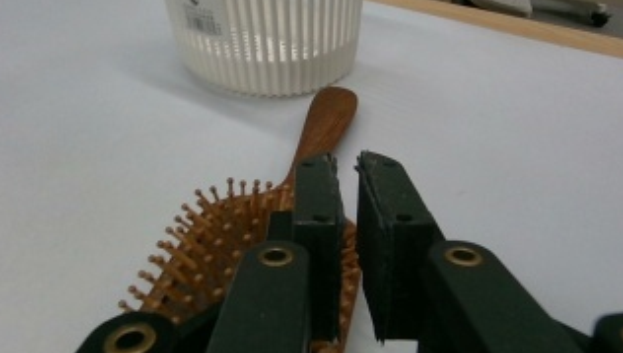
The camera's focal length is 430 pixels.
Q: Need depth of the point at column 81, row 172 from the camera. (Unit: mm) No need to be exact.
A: About 253mm.
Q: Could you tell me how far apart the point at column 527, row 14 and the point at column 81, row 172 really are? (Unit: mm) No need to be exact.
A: About 1891mm.
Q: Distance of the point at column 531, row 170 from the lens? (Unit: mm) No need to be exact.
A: About 251mm.
